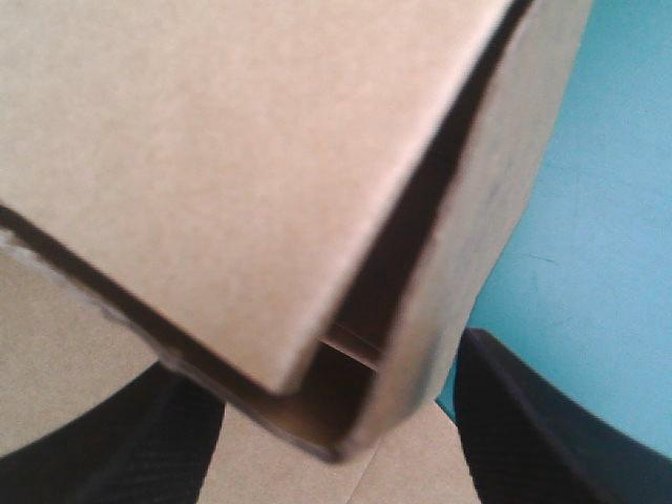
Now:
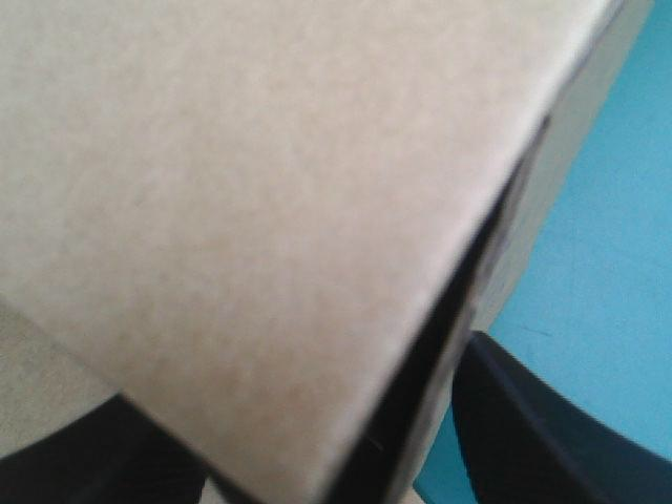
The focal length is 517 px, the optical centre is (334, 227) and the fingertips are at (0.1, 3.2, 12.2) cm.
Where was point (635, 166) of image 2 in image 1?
[638, 99]
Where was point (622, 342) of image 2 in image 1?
[623, 266]
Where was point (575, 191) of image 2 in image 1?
[579, 124]
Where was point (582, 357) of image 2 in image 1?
[585, 281]
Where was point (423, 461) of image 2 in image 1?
[441, 382]
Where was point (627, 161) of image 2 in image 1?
[630, 94]
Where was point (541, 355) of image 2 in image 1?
[546, 280]
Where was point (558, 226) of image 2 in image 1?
[562, 159]
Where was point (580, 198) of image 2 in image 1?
[583, 131]
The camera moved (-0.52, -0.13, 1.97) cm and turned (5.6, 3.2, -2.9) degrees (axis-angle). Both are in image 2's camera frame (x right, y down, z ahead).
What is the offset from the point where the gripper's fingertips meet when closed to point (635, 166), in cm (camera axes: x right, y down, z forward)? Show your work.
Same point in image 1: (638, 99)
Lens distortion: small
With the camera's turn undone = (638, 99) rotated by (-5.6, -3.2, 2.9) degrees = (600, 169)
Parallax in x = 600 - 635 = -35 px
Pixels from centre = 600 - 334 = 266 px
Depth = (focal length * move right - pixels from centre * move ahead) / parallax = (517 * (-0.52) - 266 * 1.97) / (-35) = (-268.84 - 524.02) / (-35) = -792.86 / (-35) = 22.7 cm
Right of the camera ~ 13.0 cm
Down from the camera ~ -2.7 cm
Offset = (right, down, depth) - fingertips = (13.0, -2.7, 22.7) - (0.1, 3.2, 12.2) = (12.9, -5.9, 10.5) cm
Is that point where the fingertips would close? no
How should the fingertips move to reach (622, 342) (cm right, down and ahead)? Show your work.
Same point in image 1: (623, 266)
Lens distortion: small
With the camera's turn undone = (623, 266) rotated by (-5.6, -3.2, 2.9) degrees = (586, 329)
Parallax in x = 586 - 622 = -36 px
Pixels from centre = 586 - 334 = 252 px
Depth = (focal length * move right - pixels from centre * move ahead) / parallax = (517 * (-0.52) - 252 * 1.97) / (-36) = (-268.84 - 496.44) / (-36) = -765.28 / (-36) = 21.3 cm
Right of the camera ~ 11.7 cm
Down from the camera ~ 4.7 cm
Offset = (right, down, depth) - fingertips = (11.7, 4.7, 21.3) - (0.1, 3.2, 12.2) = (11.6, 1.5, 9.1) cm
Is that point where the fingertips would close? no
